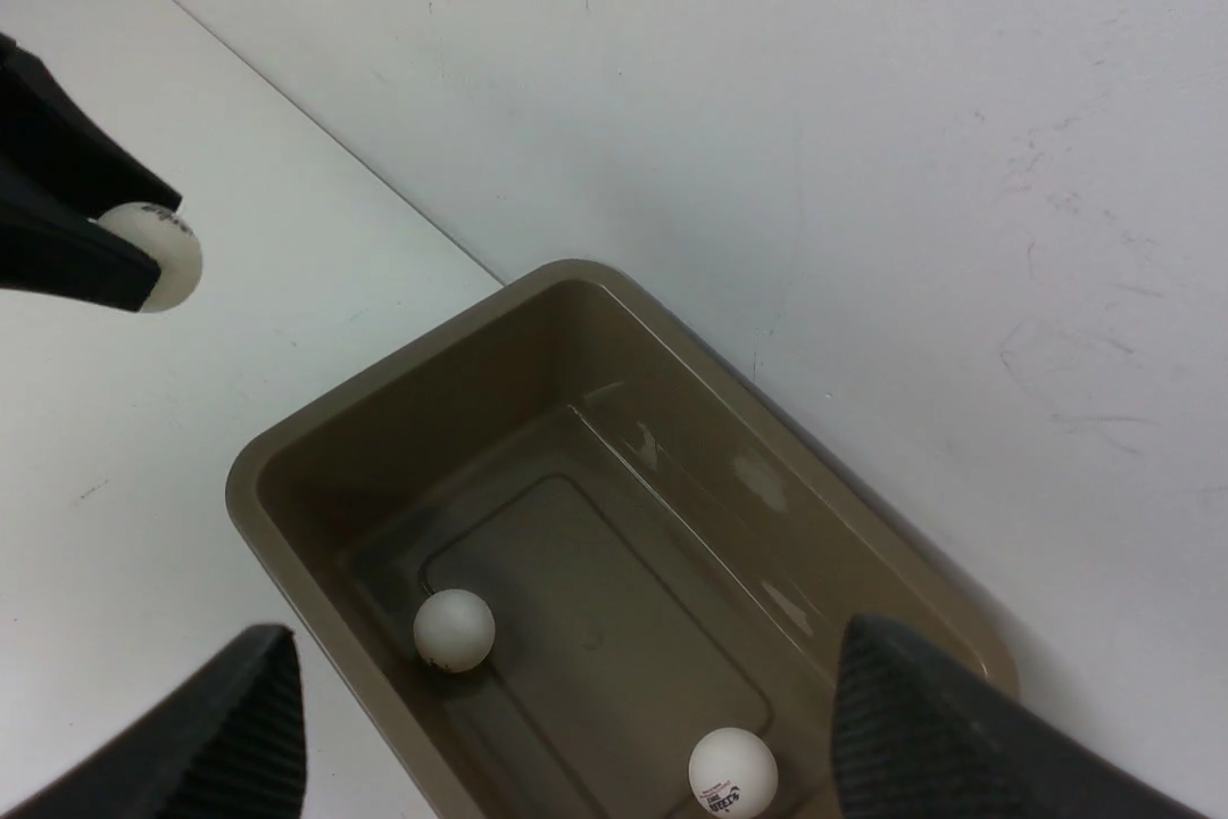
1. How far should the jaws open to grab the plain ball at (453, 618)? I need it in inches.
My estimate is 1.5 in.
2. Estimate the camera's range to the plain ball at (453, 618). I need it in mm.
Maybe 488 mm.
